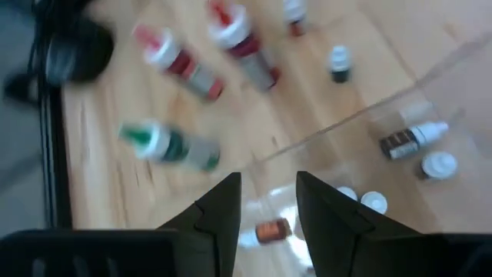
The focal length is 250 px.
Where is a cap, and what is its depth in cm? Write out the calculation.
Position in the image: (440, 162)
Edges: (440, 151), (440, 179)
Size in pixels = 179 − 151 = 28 px
Physical size ≈ 2.0 cm
Distance = focal length × physical size / size in pixels = 250 × 2.0 / 28 = 17.9 cm
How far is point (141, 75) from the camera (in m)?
0.362
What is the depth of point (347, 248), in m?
0.063
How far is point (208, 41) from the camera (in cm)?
32.8
